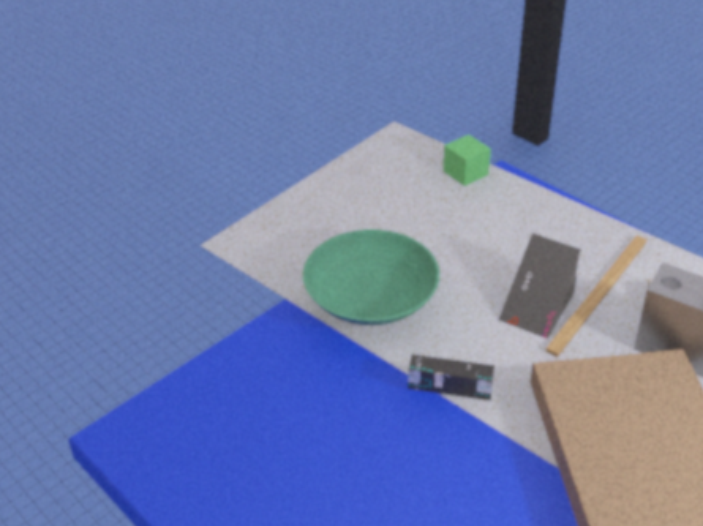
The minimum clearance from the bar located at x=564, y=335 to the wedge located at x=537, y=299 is 0.006 m.
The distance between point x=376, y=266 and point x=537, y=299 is 0.171 m.
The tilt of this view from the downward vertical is 49 deg.
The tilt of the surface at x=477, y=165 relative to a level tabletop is 89 deg.
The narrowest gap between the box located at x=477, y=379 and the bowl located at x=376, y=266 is 0.041 m.
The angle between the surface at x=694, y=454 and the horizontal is 0 deg.
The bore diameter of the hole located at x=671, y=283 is 0.019 m.
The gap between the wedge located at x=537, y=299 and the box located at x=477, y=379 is 0.080 m.
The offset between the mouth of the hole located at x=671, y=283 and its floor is 0.005 m.
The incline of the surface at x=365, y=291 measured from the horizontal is 0 deg.
